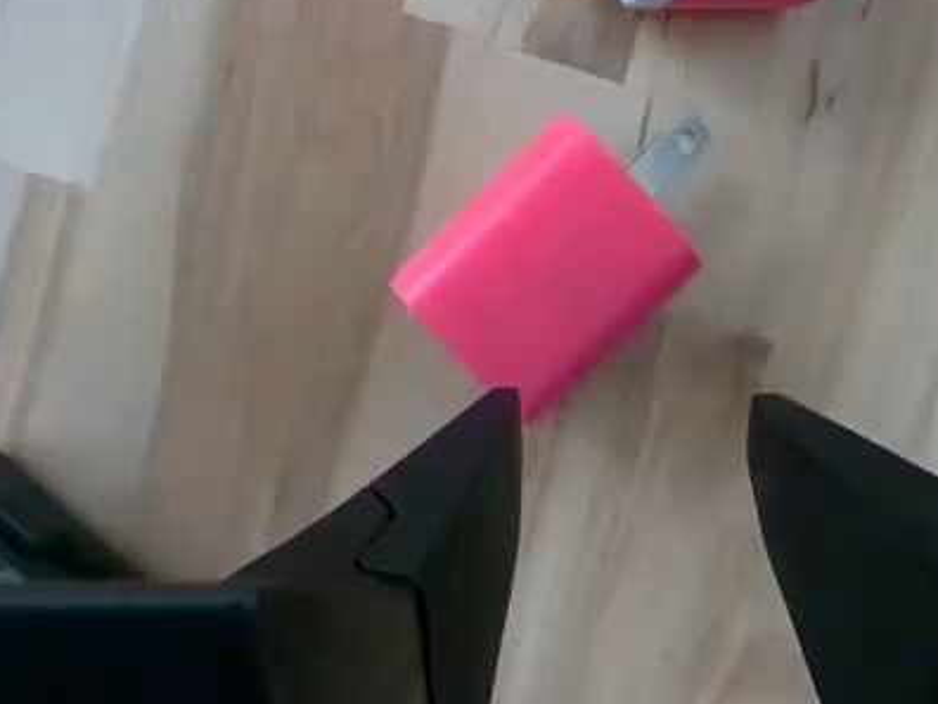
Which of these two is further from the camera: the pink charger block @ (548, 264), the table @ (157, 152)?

the table

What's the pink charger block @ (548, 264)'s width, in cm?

around 4.0 centimetres

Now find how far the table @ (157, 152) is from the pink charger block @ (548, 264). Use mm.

around 83 millimetres

